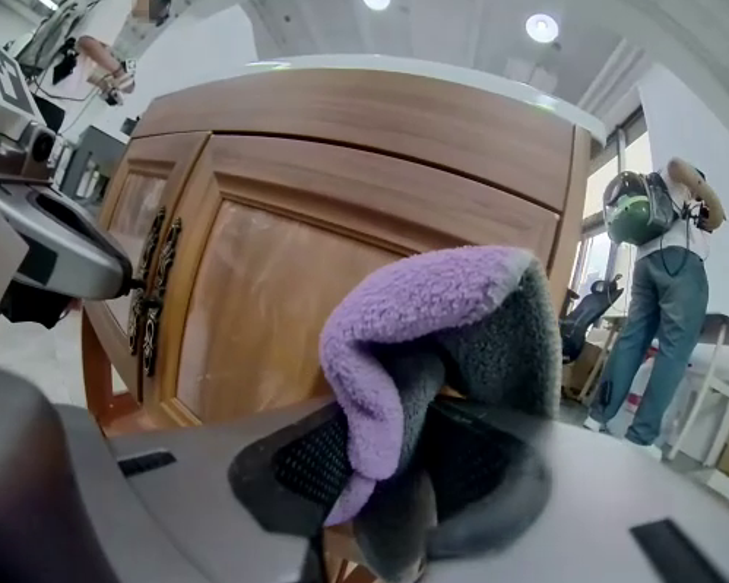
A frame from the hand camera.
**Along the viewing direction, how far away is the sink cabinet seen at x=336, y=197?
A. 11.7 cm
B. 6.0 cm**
A

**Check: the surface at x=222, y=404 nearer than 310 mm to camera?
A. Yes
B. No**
A

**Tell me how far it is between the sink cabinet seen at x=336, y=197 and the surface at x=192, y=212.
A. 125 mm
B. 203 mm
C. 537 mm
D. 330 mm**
A

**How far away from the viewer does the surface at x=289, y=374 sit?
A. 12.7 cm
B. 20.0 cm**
A

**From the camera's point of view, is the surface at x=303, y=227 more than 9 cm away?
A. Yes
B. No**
A

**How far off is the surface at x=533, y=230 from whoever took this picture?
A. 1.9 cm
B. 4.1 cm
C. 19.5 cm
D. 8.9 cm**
D

